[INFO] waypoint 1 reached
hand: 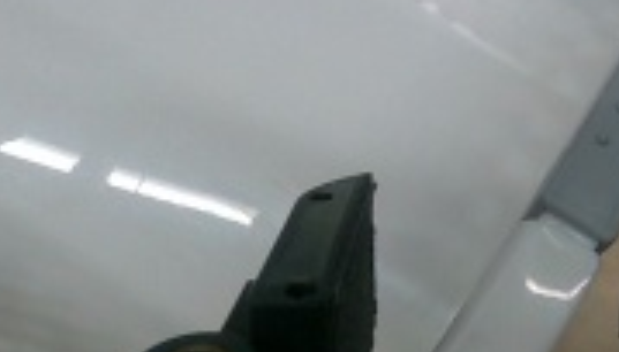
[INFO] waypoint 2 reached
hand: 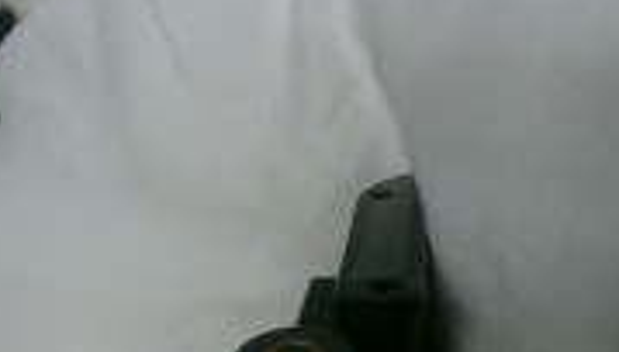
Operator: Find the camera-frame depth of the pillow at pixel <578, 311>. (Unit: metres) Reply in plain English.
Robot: About 0.072m.
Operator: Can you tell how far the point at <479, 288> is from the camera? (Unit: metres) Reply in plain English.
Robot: It's about 0.081m away.
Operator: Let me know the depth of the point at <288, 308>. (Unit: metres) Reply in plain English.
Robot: The depth is 0.111m.
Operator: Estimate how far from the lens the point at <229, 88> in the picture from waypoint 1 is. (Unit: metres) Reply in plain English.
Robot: Its depth is about 0.209m.
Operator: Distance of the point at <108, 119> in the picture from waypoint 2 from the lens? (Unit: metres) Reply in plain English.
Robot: Depth: 0.147m.
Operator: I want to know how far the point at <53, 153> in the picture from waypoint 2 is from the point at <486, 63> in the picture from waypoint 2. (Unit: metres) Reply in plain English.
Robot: roughly 0.098m
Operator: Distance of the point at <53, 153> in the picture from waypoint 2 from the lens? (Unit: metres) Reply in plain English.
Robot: Its depth is about 0.153m.
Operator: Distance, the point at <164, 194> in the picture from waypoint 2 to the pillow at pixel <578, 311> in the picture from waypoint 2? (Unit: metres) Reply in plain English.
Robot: About 0.079m apart.
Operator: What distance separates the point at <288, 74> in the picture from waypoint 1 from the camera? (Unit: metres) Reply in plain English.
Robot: Looks like 0.209m.
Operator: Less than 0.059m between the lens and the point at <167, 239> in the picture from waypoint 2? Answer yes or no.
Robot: No.
